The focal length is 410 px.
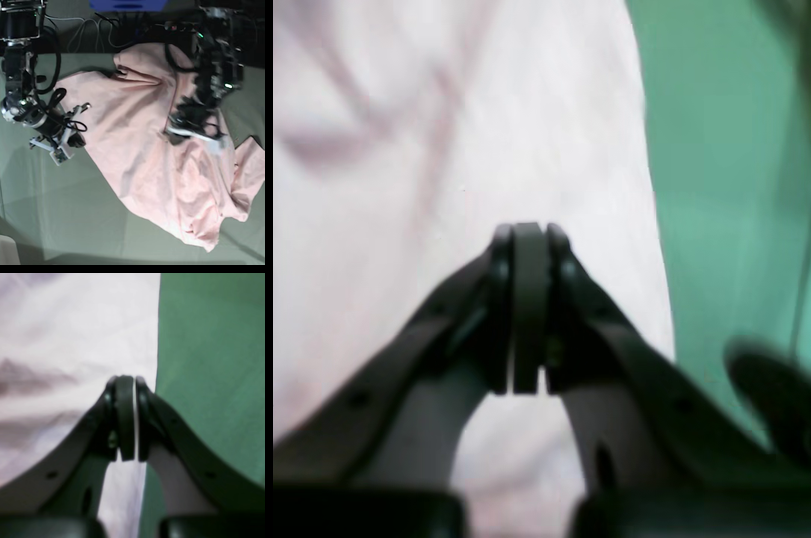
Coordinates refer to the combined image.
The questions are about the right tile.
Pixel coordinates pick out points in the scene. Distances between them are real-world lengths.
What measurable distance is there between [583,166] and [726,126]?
0.221 metres

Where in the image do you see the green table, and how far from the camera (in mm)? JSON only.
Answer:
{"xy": [705, 149], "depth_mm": 387}

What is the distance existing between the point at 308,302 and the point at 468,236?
0.268ft

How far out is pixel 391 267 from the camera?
185 mm

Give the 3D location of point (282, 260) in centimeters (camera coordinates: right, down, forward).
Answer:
(-10.4, -0.3, 15.7)

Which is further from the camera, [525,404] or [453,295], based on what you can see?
[525,404]

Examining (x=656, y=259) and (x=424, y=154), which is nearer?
(x=424, y=154)

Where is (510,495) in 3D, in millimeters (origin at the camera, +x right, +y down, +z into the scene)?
(-17, 122, 217)

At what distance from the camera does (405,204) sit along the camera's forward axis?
0.191 m

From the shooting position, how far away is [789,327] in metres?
0.479

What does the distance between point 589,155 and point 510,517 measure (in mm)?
222

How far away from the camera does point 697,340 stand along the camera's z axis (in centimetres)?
36.5

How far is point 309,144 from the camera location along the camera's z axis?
16.7cm

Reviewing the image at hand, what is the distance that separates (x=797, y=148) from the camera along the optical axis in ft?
1.669

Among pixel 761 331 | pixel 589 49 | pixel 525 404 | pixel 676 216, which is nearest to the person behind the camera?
pixel 525 404

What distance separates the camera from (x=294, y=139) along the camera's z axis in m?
0.163

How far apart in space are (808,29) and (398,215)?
2.033ft

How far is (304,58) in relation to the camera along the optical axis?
0.168 m
